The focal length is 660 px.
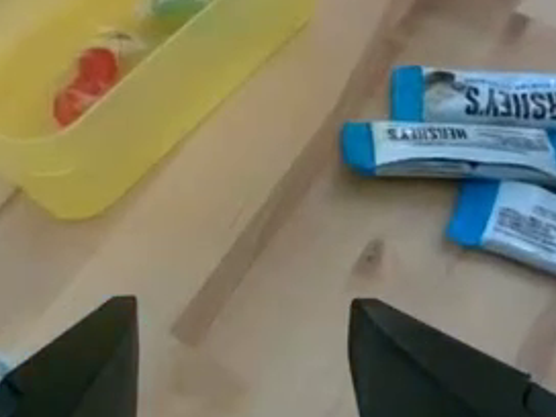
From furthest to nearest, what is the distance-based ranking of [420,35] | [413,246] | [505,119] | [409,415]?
[420,35], [505,119], [413,246], [409,415]

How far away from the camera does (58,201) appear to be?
0.25 m

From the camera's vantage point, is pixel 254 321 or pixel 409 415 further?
pixel 254 321

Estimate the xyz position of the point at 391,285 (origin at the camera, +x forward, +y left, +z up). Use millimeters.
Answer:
(255, -41, -29)

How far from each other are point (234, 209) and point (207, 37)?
6.9cm

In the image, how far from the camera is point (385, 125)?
0.926 feet

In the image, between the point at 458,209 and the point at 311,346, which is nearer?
the point at 311,346

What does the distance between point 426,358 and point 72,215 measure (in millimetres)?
202

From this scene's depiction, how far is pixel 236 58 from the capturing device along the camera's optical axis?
28.3 centimetres

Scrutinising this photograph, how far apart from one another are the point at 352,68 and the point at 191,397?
0.17 metres

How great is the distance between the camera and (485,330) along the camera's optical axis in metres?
0.25

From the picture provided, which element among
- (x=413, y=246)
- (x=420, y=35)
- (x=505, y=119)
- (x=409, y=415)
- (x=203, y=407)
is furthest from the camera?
(x=420, y=35)

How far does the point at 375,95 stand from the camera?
0.30m

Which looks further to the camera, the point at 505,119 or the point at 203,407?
the point at 505,119

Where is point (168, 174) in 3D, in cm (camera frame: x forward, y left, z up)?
(27.7, 4.7, 1.4)

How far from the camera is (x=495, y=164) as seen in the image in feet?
0.88

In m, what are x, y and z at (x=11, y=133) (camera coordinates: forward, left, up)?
(0.287, 0.121, 0.034)

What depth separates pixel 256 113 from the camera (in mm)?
296

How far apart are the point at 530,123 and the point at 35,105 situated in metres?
0.21

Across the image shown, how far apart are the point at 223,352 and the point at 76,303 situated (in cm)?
5.9

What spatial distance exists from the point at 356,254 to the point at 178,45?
0.10 meters

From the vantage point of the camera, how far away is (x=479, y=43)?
0.32 m

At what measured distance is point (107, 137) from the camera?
23.1 centimetres
